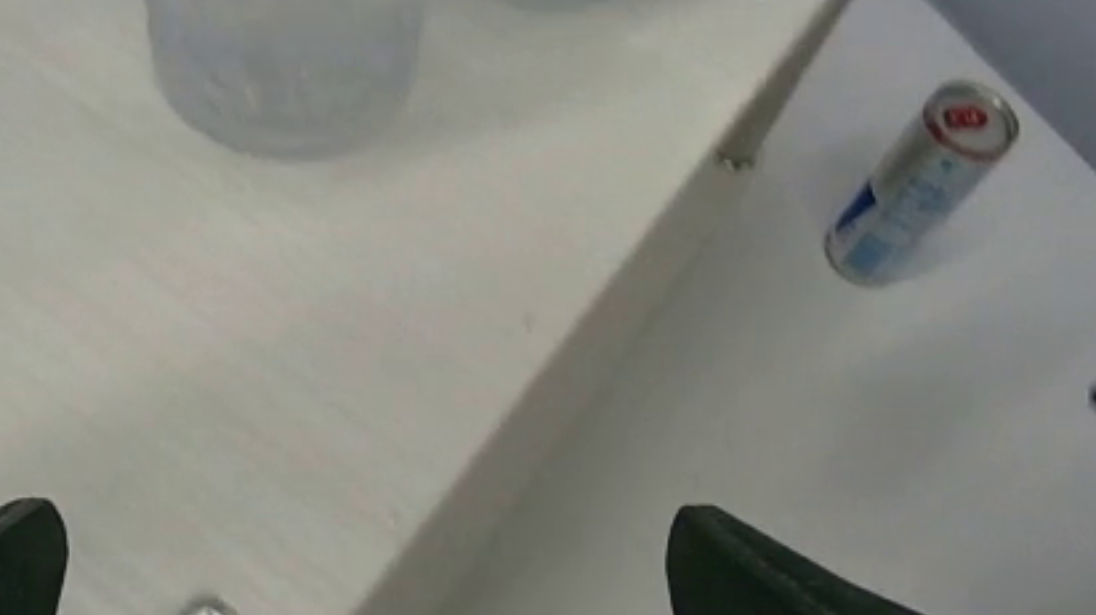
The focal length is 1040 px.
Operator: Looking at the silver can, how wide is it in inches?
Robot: approx. 2.0 inches
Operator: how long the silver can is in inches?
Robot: approx. 5.4 inches
